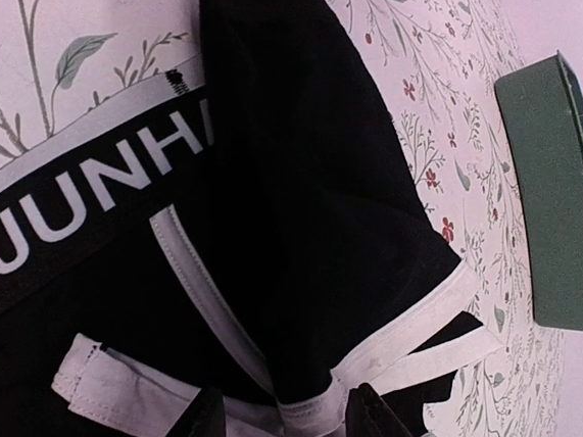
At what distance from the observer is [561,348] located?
0.440 metres

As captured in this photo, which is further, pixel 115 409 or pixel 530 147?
pixel 530 147

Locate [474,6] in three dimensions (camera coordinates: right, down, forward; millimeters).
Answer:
(229, -263, 337)

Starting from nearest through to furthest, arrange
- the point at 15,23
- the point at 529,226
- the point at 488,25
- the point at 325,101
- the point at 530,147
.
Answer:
1. the point at 15,23
2. the point at 325,101
3. the point at 530,147
4. the point at 529,226
5. the point at 488,25

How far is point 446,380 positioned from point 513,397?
21.2cm

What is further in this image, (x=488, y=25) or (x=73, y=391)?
(x=488, y=25)

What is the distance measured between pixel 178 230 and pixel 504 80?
1.163ft

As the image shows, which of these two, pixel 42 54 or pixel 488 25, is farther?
pixel 488 25

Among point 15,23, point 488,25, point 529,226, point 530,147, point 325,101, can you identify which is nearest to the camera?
point 15,23

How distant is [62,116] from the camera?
9.0 cm

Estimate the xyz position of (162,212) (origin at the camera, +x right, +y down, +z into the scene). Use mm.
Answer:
(-41, -2, 107)

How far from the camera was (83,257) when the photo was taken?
0.291ft

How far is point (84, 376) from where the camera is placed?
7.9cm

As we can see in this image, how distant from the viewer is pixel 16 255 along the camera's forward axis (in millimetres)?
77

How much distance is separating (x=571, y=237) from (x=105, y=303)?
0.380 m

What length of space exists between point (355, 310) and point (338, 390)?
3.0cm

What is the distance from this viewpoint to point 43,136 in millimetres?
86

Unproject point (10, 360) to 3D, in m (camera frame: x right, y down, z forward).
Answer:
(-0.080, 0.041, 0.071)

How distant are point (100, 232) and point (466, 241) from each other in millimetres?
223

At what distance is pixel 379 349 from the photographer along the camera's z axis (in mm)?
130

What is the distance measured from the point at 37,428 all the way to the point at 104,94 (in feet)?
0.356

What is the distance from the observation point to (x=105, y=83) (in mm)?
99

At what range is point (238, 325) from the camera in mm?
116
